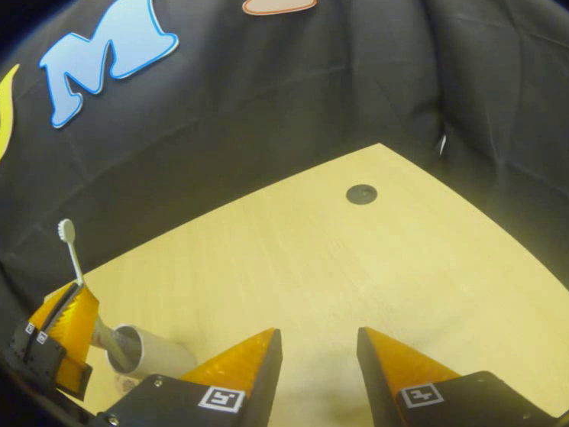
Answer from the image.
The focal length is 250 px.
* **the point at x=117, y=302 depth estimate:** 39 centimetres.
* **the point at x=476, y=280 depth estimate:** 23 centimetres.
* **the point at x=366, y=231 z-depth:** 35 centimetres.
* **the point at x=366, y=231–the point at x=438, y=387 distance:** 30 centimetres.
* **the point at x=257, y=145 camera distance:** 50 centimetres.
